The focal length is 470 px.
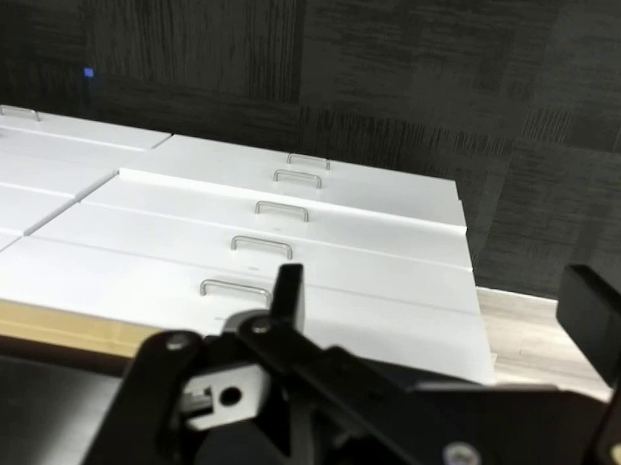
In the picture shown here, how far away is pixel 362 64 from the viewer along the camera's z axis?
50.10 inches

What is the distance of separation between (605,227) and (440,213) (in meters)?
0.669

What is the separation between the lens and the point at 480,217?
4.674 ft

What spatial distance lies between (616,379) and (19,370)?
0.704 metres

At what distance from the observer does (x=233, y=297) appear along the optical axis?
2.408ft

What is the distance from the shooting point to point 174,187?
104.6 centimetres

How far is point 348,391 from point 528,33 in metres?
1.321

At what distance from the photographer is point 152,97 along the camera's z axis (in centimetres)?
142.1

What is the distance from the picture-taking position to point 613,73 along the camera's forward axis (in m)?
1.173

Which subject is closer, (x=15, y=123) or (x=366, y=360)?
(x=366, y=360)

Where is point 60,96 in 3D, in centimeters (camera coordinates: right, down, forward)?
(-73.9, -40.5, 147.2)

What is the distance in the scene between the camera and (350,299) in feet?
2.472

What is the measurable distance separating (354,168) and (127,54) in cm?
71.7

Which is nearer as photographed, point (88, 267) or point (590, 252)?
point (88, 267)

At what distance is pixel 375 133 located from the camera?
4.446ft

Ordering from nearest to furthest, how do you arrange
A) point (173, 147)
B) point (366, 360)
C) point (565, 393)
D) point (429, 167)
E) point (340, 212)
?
point (565, 393) < point (366, 360) < point (340, 212) < point (173, 147) < point (429, 167)

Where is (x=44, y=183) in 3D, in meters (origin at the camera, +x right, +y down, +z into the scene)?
(-0.528, -0.097, 0.988)

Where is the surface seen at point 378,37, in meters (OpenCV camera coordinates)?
(0.178, -0.512, 1.234)

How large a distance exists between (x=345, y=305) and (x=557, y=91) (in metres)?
0.911

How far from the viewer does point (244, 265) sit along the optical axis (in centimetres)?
81.4

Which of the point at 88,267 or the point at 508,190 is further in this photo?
the point at 508,190

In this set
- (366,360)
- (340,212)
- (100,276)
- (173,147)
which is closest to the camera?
(366,360)

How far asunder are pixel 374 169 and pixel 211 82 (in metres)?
0.528
